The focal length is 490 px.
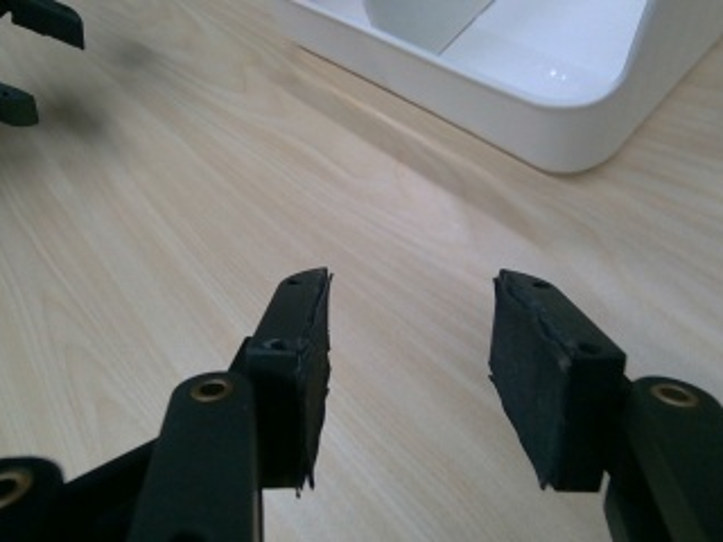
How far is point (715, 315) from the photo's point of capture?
0.163 metres

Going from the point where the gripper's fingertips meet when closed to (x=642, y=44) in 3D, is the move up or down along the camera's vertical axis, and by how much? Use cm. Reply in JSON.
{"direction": "up", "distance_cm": 7.1}

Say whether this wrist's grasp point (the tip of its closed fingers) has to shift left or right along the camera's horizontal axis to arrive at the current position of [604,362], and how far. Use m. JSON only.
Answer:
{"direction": "right", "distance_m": 0.025}

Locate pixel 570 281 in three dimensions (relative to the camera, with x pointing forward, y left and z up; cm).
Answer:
(18.4, -7.8, -0.4)

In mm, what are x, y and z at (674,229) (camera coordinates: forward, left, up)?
(180, -115, 15)

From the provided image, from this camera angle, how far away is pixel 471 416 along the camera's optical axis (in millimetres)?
174

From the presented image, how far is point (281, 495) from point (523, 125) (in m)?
0.165

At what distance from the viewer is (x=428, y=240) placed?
21.1cm

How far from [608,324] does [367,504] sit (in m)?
0.106

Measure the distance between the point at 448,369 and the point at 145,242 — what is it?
18.0cm

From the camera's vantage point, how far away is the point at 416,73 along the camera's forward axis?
8.15 inches

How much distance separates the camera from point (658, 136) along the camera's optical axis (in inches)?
7.78

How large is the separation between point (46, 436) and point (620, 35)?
327 millimetres

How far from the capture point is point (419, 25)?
0.772 ft

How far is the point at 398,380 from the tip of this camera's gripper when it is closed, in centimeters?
8.4

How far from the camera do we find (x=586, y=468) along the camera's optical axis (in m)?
0.074

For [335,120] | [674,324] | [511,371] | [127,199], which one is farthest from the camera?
[127,199]

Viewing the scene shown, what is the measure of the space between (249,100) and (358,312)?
162 mm

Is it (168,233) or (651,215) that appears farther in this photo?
(168,233)

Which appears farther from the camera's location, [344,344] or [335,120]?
[335,120]

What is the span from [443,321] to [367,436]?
2.07 inches

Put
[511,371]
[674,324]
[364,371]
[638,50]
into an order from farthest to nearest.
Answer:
[364,371]
[674,324]
[638,50]
[511,371]

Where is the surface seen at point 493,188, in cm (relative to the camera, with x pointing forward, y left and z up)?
(21.2, -5.7, 3.6)

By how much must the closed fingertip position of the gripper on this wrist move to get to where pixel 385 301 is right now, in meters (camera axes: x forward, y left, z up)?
(0.093, -0.001, -0.006)

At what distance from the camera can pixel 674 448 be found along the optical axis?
57 millimetres

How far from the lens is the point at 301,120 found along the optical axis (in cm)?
27.1

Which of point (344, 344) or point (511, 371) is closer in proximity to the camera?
point (511, 371)
